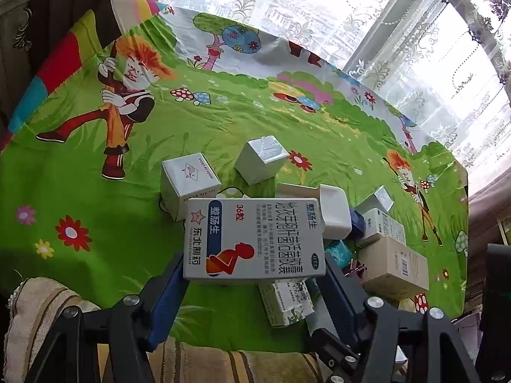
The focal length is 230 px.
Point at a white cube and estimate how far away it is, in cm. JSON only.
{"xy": [263, 155], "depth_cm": 23.6}
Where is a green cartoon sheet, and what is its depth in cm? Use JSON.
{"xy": [185, 82], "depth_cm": 33.6}
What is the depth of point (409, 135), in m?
0.584
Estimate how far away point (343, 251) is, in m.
0.225
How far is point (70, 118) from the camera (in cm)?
18.4
